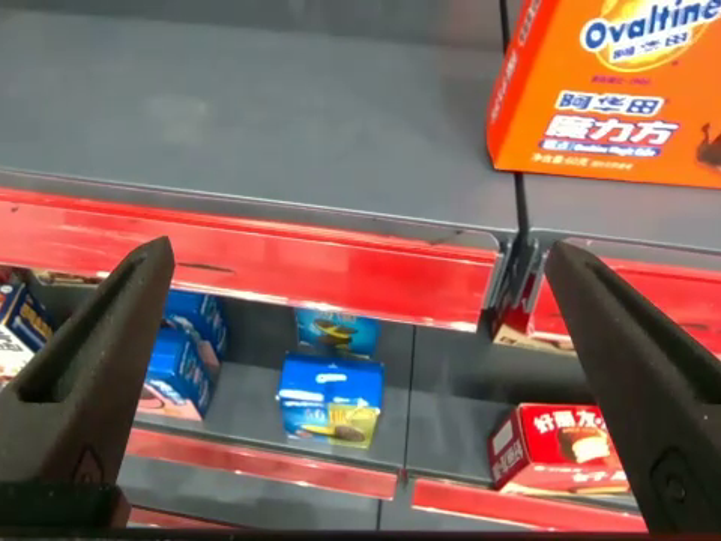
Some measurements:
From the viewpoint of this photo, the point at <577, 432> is 48.0 cm away.
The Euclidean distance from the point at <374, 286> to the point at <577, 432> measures 35.4 cm.
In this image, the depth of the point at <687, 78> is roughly 19.1 cm.
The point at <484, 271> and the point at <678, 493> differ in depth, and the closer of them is the point at <678, 493>.
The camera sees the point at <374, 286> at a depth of 22.7 cm.
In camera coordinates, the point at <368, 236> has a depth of 21.5 cm.
